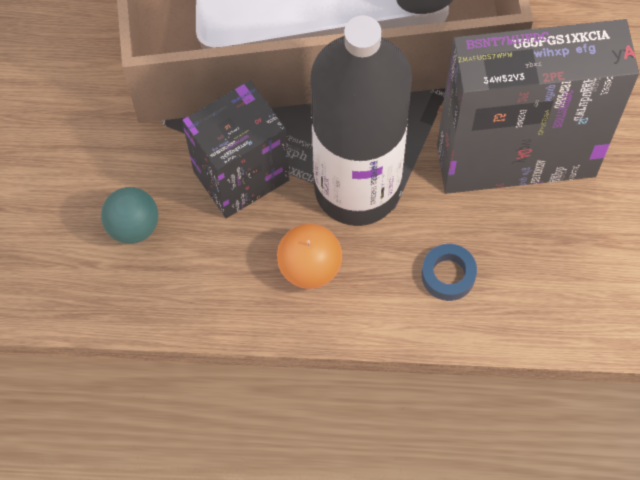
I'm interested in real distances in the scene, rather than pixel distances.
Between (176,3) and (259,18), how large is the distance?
104 millimetres

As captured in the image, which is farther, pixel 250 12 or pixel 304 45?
pixel 250 12

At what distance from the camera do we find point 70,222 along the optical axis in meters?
1.429

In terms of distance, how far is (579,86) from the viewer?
1246 millimetres

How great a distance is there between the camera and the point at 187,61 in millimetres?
1363

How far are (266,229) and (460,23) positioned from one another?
0.281 metres

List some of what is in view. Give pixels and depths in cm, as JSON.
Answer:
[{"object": "bottle", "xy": [359, 123], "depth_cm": 120.9}]

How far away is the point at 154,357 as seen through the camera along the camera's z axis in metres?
1.391

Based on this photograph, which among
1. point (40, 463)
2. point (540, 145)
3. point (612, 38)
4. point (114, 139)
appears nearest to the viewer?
point (612, 38)

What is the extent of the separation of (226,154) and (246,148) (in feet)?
0.064

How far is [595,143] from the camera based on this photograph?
4.471 ft

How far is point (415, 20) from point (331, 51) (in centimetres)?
23.6

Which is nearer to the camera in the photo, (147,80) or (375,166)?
(375,166)

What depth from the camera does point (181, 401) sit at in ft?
6.548

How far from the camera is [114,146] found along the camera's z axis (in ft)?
4.790

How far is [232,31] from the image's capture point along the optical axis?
147.3 cm

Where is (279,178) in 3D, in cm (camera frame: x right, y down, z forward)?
(-4.1, -6.2, 142.3)

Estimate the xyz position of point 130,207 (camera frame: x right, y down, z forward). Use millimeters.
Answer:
(-184, -32, 1373)
